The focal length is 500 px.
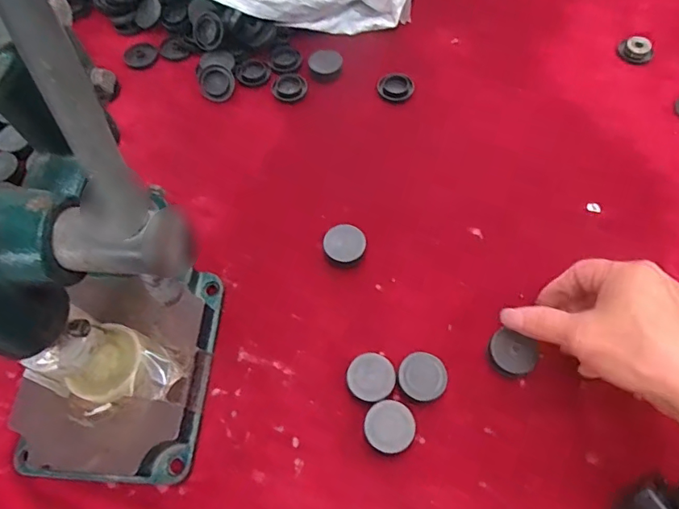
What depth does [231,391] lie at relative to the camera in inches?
13.78

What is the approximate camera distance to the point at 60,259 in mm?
200

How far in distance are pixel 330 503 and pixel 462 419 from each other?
0.337ft

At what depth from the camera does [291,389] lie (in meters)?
0.350

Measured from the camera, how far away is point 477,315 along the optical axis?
36.7 centimetres

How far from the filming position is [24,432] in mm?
327

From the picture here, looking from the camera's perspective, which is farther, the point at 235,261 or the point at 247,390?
the point at 235,261

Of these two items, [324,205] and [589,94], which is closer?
[324,205]

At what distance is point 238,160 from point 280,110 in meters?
0.072

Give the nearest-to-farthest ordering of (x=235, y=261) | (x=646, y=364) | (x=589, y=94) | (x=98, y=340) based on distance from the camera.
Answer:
(x=646, y=364) < (x=98, y=340) < (x=235, y=261) < (x=589, y=94)

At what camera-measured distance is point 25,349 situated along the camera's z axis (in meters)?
0.228

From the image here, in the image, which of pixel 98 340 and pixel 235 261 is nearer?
pixel 98 340

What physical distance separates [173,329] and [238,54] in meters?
0.289

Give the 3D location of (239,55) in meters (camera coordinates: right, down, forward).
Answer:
(-0.098, -0.197, 0.488)

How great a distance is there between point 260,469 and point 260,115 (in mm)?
312

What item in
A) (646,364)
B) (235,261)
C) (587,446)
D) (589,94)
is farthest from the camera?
(589,94)

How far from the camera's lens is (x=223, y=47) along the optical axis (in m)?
0.487

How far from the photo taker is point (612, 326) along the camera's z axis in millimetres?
269

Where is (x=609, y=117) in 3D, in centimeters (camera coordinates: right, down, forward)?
(24.7, -12.5, 45.4)

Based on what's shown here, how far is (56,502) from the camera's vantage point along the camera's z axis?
330 mm

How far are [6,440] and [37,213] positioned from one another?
0.760 feet

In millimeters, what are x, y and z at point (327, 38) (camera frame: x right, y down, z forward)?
(-12, -219, 501)

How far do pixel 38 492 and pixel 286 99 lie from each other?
37.2 centimetres
